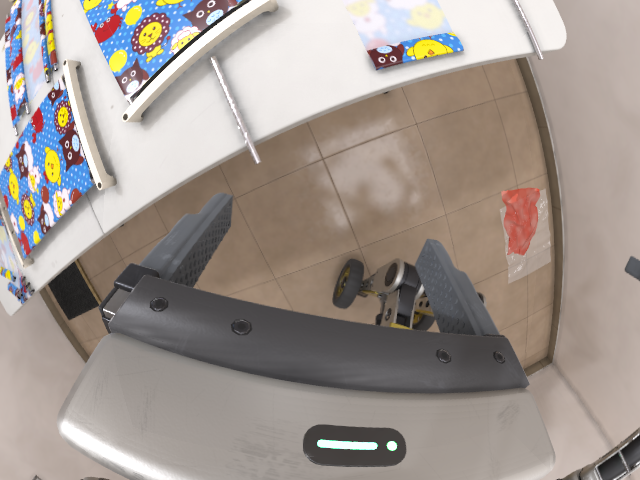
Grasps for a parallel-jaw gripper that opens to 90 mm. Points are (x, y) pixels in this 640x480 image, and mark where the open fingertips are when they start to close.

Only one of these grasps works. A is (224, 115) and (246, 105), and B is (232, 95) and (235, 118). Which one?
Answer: A

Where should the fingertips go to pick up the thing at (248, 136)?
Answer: [[223, 112], [244, 101]]

